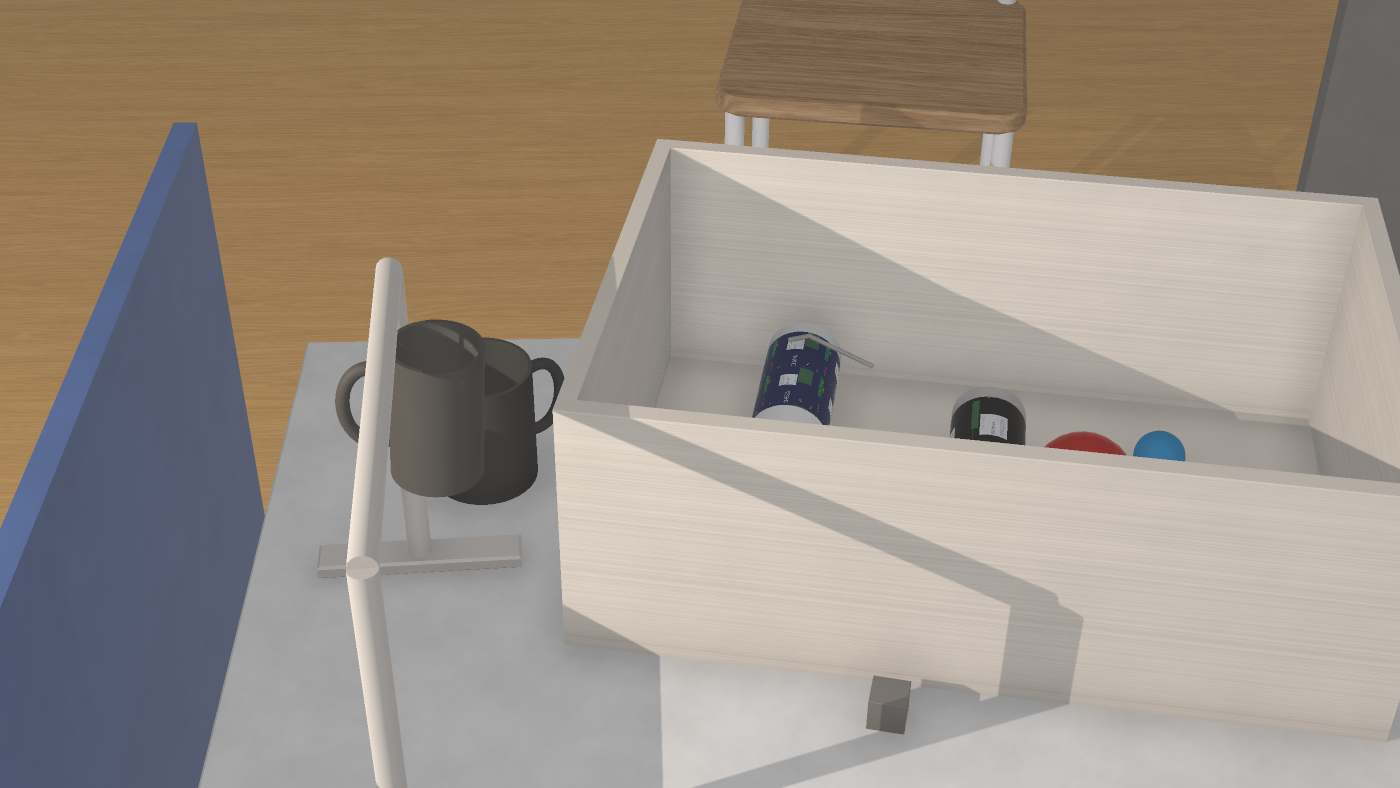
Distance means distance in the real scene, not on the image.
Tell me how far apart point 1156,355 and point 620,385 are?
494 mm

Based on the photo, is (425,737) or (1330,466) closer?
(425,737)

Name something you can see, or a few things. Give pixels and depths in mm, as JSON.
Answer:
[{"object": "block", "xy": [888, 705], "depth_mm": 1288}, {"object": "hex key", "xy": [831, 347], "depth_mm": 1570}]

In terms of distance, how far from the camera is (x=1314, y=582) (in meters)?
1.227

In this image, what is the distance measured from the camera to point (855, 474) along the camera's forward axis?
1.237m

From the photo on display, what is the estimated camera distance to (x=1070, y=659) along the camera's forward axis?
4.271ft

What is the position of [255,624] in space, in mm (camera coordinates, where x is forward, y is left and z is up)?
(1391, 340, -176)

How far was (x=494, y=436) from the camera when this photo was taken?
1.471 metres

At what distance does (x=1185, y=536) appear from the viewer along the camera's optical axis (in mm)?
1222

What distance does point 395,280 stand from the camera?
1.265m

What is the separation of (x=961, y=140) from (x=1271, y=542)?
230.5 centimetres

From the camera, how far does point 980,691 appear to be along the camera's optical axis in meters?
1.334

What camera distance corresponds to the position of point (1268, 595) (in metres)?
1.240

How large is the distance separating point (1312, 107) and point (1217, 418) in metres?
2.169

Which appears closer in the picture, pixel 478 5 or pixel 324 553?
pixel 324 553

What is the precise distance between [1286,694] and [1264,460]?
0.320 metres

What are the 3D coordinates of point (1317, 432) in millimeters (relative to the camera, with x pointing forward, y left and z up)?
(1566, -532, -33)

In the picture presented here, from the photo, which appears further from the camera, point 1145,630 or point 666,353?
point 666,353
